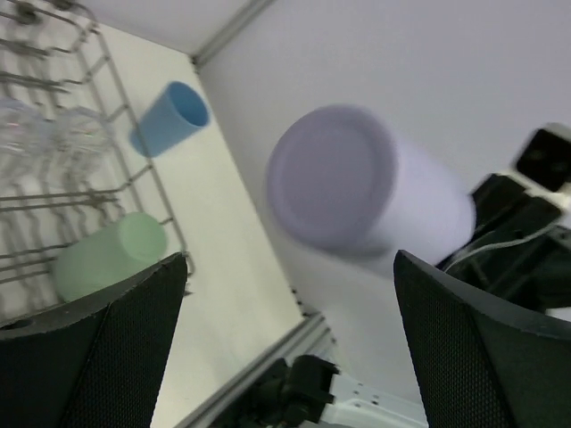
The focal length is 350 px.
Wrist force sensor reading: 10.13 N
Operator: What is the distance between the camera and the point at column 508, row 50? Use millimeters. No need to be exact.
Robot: 613 millimetres.
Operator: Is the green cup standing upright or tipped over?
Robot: Tipped over
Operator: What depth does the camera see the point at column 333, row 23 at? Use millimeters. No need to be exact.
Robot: 749 millimetres.
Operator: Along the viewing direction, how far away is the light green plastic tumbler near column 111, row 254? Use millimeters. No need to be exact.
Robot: 363 millimetres.
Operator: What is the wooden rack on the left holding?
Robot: The rack is metal wire, not wooden; it holds cups.
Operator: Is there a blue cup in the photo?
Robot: Yes, there is.
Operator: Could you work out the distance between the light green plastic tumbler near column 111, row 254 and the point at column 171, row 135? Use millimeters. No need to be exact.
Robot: 271 millimetres.
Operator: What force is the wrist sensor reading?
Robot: The wrist force sensor reads 10.13 N.
